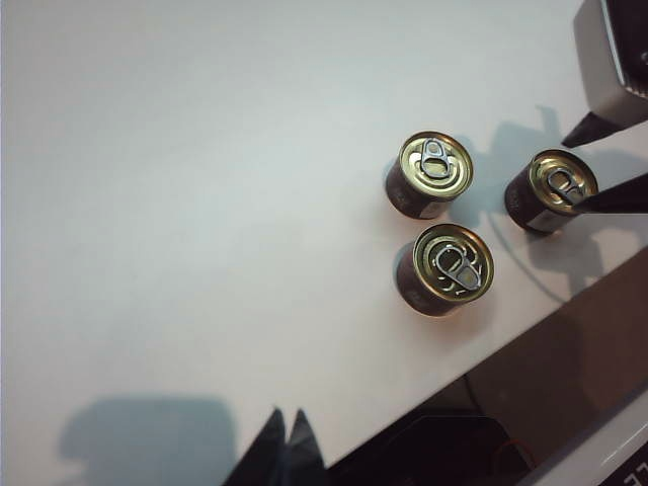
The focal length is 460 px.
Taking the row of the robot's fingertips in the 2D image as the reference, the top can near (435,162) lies above it.
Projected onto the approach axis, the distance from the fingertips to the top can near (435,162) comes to 24.5 cm.
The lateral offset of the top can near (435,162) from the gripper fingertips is 7.9 cm right.
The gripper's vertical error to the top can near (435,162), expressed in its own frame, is 2.6 cm down.
